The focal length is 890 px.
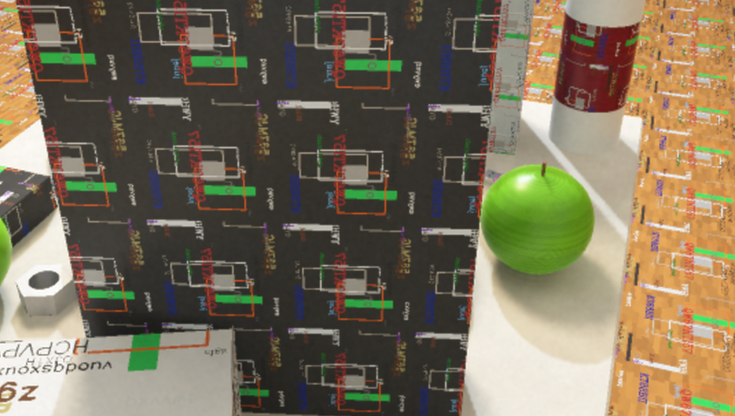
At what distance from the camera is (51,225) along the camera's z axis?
65.6 cm

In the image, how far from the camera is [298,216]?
0.429 m

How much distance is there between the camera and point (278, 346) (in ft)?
1.569

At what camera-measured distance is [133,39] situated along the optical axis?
38.0cm

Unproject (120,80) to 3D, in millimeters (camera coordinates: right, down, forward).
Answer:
(-110, -57, 391)

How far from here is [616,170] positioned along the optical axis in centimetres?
73.1

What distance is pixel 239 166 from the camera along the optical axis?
41.5 centimetres

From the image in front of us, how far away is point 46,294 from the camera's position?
0.565 metres

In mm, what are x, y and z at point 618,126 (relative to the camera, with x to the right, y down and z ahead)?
(211, -68, 749)

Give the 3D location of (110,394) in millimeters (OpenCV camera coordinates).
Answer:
(-124, 90, 430)

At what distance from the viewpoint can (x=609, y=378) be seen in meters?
0.537

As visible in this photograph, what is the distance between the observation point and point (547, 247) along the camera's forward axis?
577 mm
